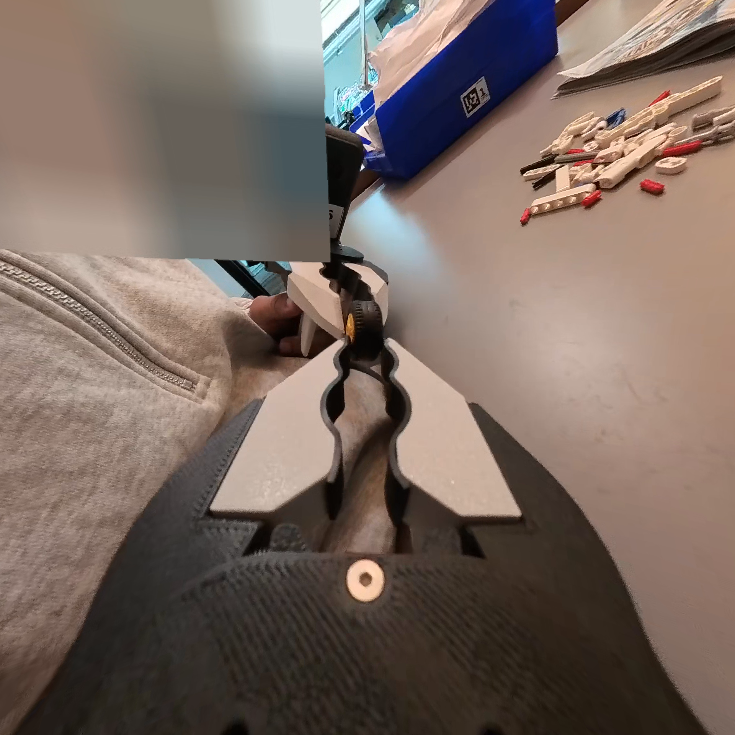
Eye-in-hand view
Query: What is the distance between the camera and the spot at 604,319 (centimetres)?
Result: 14.3 centimetres
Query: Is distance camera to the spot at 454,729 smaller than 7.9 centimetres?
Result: yes
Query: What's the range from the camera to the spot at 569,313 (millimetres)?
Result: 157 millimetres
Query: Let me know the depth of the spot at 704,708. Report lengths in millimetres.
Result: 69 millimetres
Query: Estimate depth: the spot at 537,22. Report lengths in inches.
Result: 16.4 inches
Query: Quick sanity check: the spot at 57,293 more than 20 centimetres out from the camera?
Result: no
